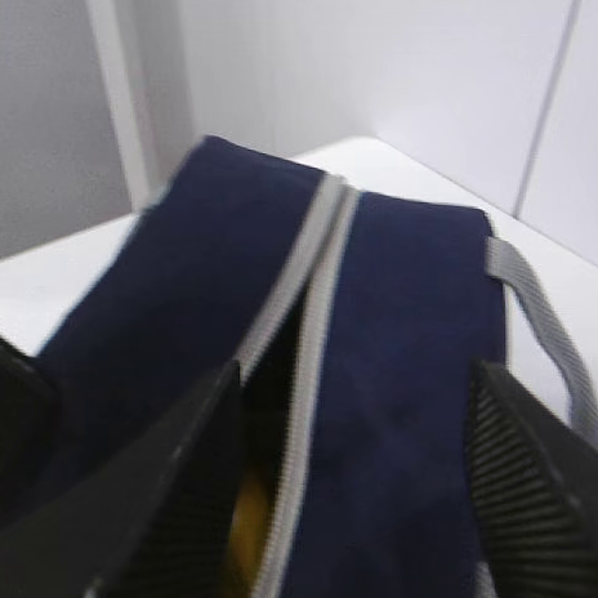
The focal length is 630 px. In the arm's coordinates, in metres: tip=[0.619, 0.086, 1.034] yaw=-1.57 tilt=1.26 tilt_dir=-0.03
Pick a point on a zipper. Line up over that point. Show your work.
Zipper: at (325, 275)
Where the gripper would land: (332, 548)
Gap right in the image ≈ -0.004 m
Gap up in the image ≈ 0.078 m
Image right, in the arm's axes = (cos(yaw), sin(yaw)) = (cos(-1.57), sin(-1.57)) = (0.001, -1.000)
Image up, in the arm's axes = (-sin(yaw), cos(yaw)) = (1.000, 0.001)
Move = gap right × image right + gap up × image up = -0.004 × (0.001, -1.000) + 0.078 × (1.000, 0.001) = (0.078, 0.004) m
New position = tip + move = (0.619, 0.086) + (0.078, 0.004) = (0.697, 0.090) m
Length of the move = √(0.078² + 0.004²) = 0.078 m
Already lined up (within 0.02 m)? 0.078 ≥ 0.02, so no
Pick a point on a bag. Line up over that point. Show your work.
Bag: at (313, 308)
Where the gripper would land: (332, 548)
Gap right in the image ≈ -0.007 m
Gap up in the image ≈ 0.065 m
Image right, in the arm's axes = (cos(yaw), sin(yaw)) = (cos(-1.57), sin(-1.57)) = (0.001, -1.000)
Image up, in the arm's axes = (-sin(yaw), cos(yaw)) = (1.000, 0.001)
Move = gap right × image right + gap up × image up = -0.007 × (0.001, -1.000) + 0.065 × (1.000, 0.001) = (0.065, 0.007) m
New position = tip + move = (0.619, 0.086) + (0.065, 0.007) = (0.684, 0.093) m
Length of the move = √(0.065² + 0.007²) = 0.065 m
Already lined up (within 0.02 m)? 0.065 ≥ 0.02, so no
